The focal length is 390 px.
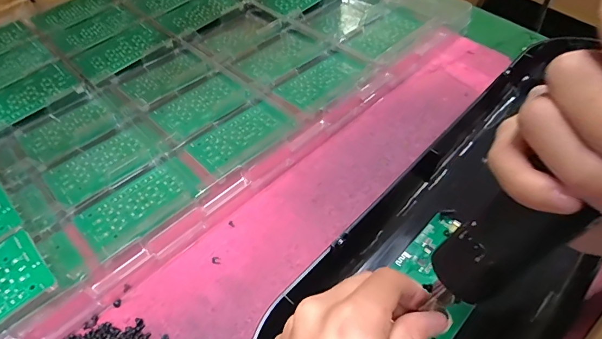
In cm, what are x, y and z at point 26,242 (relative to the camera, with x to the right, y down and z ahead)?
(-21.5, 5.7, 29.3)

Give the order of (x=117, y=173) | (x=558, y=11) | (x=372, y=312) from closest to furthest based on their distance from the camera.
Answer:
1. (x=372, y=312)
2. (x=117, y=173)
3. (x=558, y=11)

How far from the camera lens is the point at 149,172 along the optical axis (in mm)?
360

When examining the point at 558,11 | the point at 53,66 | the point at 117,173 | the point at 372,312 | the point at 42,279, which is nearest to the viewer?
the point at 372,312

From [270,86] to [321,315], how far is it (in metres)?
0.29

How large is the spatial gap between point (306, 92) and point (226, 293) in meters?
0.23

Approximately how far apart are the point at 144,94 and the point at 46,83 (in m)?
0.11

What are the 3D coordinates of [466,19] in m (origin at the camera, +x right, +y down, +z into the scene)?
(0.200, -0.183, 0.491)

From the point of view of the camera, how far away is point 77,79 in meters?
0.43

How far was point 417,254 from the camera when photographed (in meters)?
0.31

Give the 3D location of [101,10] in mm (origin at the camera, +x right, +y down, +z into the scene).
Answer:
(-276, -219, 524)

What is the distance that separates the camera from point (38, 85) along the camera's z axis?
422mm

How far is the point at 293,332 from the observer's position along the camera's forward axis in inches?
7.59

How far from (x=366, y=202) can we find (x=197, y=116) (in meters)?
0.20

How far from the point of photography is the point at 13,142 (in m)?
0.38

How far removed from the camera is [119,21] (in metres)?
0.50

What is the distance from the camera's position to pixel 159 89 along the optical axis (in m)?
0.43

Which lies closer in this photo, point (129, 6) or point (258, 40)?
point (258, 40)

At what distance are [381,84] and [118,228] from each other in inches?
11.78

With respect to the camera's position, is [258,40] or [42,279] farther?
[258,40]

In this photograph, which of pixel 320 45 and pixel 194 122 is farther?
pixel 320 45

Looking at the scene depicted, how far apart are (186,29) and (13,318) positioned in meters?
0.36

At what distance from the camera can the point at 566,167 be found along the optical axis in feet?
0.48
